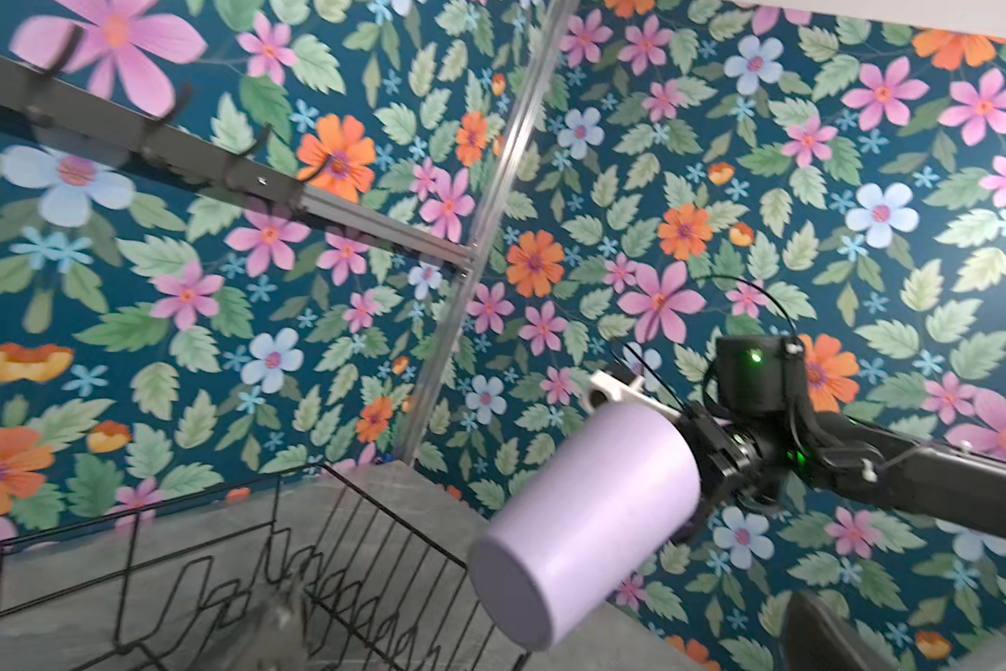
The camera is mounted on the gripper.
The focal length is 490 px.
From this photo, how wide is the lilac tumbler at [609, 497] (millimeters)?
68 mm
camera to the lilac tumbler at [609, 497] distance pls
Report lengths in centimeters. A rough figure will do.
26 cm
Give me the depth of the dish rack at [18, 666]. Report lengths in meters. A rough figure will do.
0.38 m
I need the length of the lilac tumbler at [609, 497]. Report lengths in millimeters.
140 mm
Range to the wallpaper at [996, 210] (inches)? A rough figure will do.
26 in
